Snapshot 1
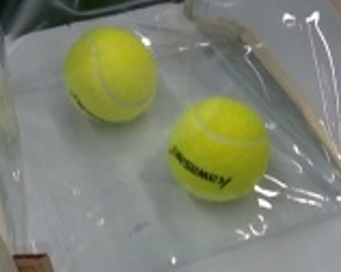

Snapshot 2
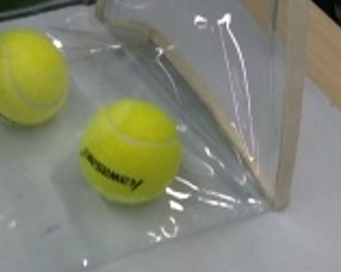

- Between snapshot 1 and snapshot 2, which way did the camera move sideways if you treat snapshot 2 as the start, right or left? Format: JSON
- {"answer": "left"}
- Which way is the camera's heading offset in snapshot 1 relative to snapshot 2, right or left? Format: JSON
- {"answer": "left"}
